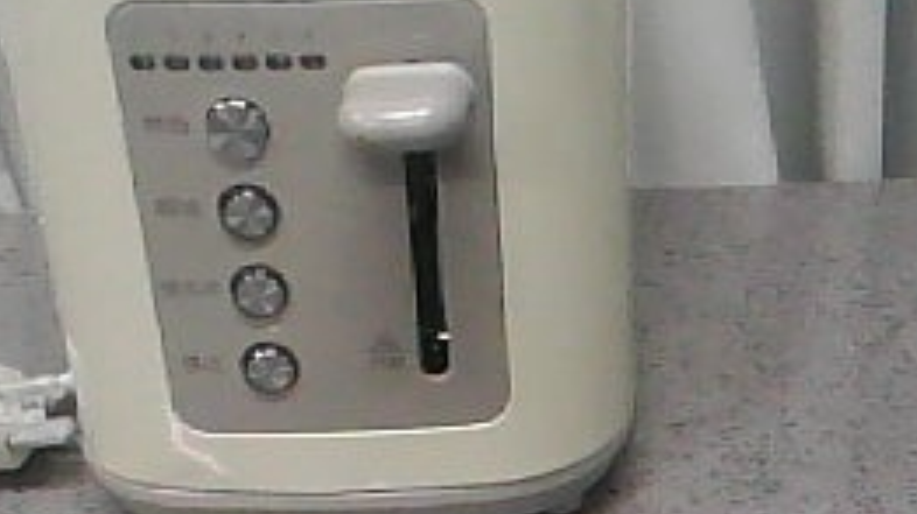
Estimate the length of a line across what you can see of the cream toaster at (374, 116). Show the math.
True size ~ 14.1 cm
Edges: (17, 125), (623, 111)
Apparent size = sqrt((623 - 17)**2 + (125 - 111)**2) = 606 px
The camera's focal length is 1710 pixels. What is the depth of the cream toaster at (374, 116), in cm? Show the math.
Depth = focal length * true size / apparent size = 1710 * 14.1 / 606 = 39.8 cm
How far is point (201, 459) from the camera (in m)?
0.43
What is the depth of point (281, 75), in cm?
38.2
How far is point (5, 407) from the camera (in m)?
0.49
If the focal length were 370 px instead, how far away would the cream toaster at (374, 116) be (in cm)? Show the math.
Depth = focal length * true size / apparent size = 370 * 14.1 / 606 = 8.6 cm
